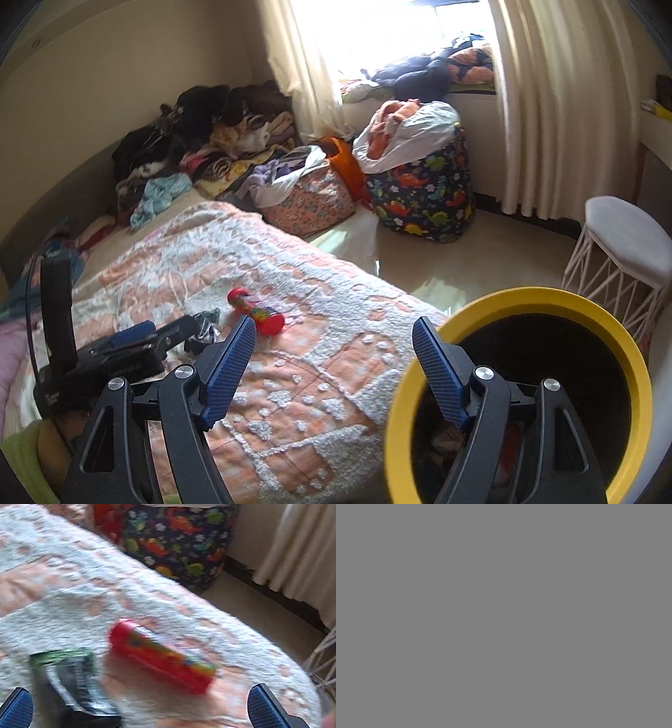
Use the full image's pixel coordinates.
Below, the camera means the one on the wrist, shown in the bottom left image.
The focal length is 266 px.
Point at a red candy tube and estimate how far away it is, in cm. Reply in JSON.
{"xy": [163, 661], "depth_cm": 20.7}
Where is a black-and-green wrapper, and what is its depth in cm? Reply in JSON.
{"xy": [75, 692], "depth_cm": 17.1}
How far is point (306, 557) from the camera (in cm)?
102.4
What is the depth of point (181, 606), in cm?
29.5
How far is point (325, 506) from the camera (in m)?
0.863
